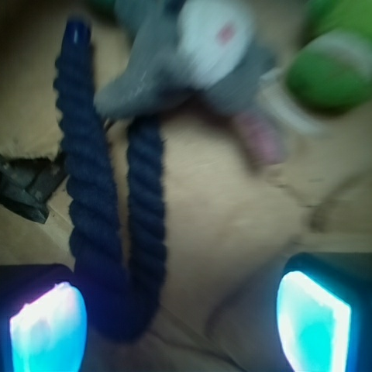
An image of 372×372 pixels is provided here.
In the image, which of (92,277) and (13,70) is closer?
(92,277)

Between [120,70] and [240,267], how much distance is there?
0.383 feet

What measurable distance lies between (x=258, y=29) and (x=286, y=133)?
5.6 cm

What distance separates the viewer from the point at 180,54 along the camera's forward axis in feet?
0.268

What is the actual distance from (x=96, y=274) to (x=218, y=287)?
0.206 feet

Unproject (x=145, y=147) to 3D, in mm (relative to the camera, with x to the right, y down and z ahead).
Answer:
(-18, -17, 114)

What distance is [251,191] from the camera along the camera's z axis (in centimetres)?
13.1

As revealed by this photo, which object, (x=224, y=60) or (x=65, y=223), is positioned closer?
(x=224, y=60)

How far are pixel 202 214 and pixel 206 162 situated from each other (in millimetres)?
26

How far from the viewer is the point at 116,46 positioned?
0.127 metres

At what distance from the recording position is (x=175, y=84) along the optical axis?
0.287 feet

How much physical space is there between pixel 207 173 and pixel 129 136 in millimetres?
43

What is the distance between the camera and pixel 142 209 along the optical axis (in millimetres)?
120

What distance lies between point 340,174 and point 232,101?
0.260 ft

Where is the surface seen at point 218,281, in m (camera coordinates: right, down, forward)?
(0.017, 0.048, 0.129)

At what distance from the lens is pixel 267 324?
128 millimetres

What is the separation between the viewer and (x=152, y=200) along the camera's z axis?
0.119 meters

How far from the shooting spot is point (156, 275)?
0.398 feet

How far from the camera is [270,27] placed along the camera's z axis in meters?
0.133

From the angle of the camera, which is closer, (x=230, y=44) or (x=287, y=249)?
(x=230, y=44)

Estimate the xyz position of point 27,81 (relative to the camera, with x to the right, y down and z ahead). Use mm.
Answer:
(-83, -56, 126)
